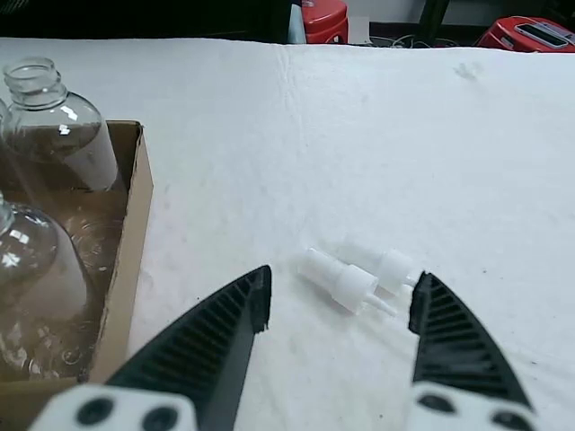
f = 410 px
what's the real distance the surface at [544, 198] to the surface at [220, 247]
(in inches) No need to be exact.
About 10 in
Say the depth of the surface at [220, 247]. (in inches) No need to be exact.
About 10 in
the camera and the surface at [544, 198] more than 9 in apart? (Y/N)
Y
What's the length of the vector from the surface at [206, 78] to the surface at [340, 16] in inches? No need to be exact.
About 43 in
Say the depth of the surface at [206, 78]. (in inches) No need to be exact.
About 16 in
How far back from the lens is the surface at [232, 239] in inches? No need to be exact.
About 11 in
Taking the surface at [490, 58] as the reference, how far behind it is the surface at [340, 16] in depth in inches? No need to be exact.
About 34 in
